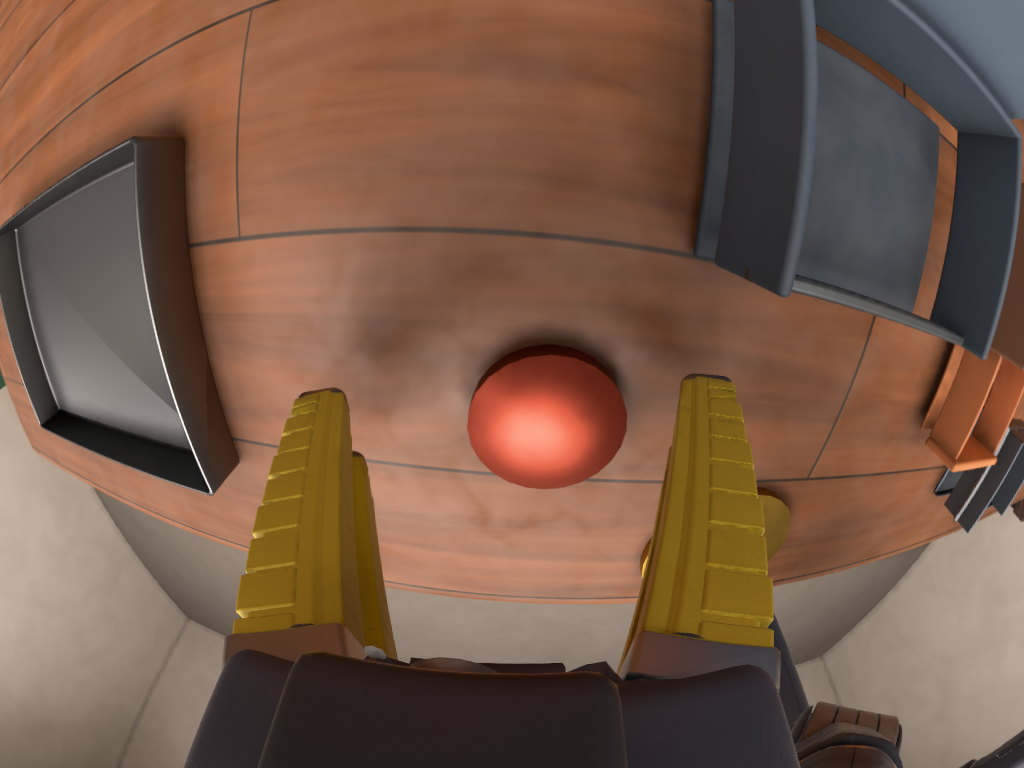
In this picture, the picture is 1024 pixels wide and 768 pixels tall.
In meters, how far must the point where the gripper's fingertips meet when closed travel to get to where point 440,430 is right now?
0.055

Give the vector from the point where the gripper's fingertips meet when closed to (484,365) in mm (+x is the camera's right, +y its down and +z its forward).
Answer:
(-12, -26, 25)

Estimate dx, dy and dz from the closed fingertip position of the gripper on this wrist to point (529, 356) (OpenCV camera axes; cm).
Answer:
(0.7, -2.8, 1.0)

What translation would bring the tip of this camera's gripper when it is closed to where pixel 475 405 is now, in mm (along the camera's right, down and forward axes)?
(-16, -8, 20)

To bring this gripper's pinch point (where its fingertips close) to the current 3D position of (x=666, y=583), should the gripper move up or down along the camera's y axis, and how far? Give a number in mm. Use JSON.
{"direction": "down", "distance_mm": 18}

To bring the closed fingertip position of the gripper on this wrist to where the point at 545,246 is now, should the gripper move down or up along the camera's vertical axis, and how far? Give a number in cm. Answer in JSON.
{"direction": "up", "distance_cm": 7.2}

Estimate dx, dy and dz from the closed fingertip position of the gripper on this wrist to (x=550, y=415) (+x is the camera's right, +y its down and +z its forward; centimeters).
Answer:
(1.6, -0.5, 1.3)

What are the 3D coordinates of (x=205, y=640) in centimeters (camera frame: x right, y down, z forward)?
(-305.1, 255.3, 240.7)

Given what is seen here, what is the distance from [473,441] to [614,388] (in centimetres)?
6.7

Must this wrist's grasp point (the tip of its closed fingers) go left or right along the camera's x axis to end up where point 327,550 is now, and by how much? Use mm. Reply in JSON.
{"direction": "left", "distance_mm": 39}

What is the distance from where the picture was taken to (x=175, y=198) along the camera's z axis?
124mm

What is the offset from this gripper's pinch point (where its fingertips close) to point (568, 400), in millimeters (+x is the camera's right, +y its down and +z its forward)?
(23, -11, 11)

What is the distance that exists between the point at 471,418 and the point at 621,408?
66 millimetres

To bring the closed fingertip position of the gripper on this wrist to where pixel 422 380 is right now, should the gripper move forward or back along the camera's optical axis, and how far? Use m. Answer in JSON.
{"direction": "forward", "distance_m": 0.030}

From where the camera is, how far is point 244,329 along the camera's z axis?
16.6cm

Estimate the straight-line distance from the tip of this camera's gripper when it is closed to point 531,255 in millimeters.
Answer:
69

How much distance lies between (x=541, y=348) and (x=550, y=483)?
6.6 cm

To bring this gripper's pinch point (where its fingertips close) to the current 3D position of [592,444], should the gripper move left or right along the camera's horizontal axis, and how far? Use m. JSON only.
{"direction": "right", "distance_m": 0.035}

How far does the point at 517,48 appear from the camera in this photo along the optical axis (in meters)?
0.109

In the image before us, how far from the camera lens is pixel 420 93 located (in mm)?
118
